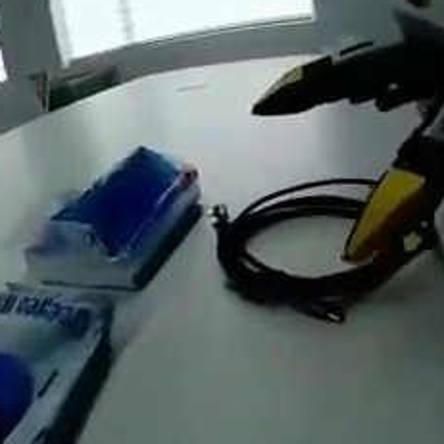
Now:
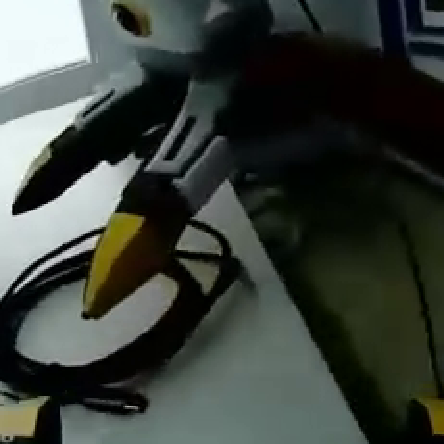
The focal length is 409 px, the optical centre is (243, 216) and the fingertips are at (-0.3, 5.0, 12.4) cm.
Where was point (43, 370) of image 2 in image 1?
[270, 273]
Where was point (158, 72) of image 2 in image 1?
[416, 38]
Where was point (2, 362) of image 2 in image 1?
[230, 263]
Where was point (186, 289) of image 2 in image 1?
[395, 245]
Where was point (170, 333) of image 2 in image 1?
[376, 272]
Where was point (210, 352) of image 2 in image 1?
[403, 300]
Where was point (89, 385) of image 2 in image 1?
[303, 293]
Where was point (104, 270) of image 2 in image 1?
[379, 217]
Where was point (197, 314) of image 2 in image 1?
[397, 264]
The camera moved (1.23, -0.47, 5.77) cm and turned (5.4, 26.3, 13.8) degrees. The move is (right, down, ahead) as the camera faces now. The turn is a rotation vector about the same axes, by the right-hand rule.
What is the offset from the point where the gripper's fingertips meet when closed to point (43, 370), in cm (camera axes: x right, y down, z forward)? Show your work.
In image 1: (270, 273)
Lens distortion: too large to triangulate
Depth ≈ 15.5 cm
Right of the camera ≈ -8.8 cm
Down from the camera ≈ 6.7 cm
From the fingertips = (right, down, depth) - fingertips = (-8.8, 6.7, 15.5) - (-0.3, 5.0, 12.4) = (-8.5, 1.7, 3.1) cm
Is that point where the fingertips would close? no
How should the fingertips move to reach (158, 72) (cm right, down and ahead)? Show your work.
In image 1: (416, 38)
Lens distortion: too large to triangulate
Depth ≈ 23.4 cm
Right of the camera ≈ -5.2 cm
Down from the camera ≈ -8.8 cm
From the fingertips = (right, down, depth) - fingertips = (-5.2, -8.8, 23.4) - (-0.3, 5.0, 12.4) = (-4.9, -13.8, 11.0) cm
Is that point where the fingertips would close? no
